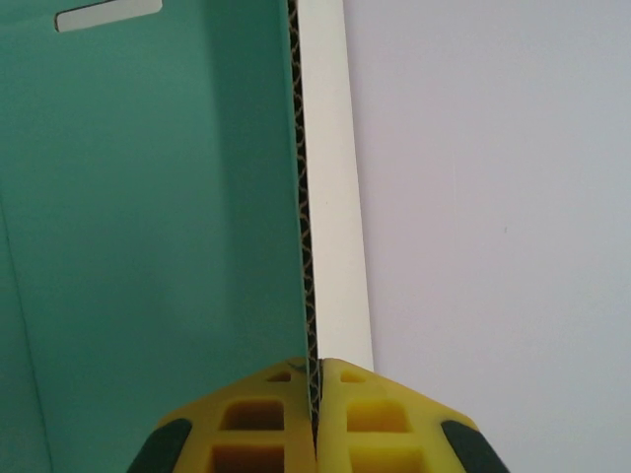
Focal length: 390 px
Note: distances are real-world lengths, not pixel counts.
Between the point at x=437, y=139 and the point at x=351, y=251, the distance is 7 inches.
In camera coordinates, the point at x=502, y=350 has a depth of 19 inches.
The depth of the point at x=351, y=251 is 19 inches.
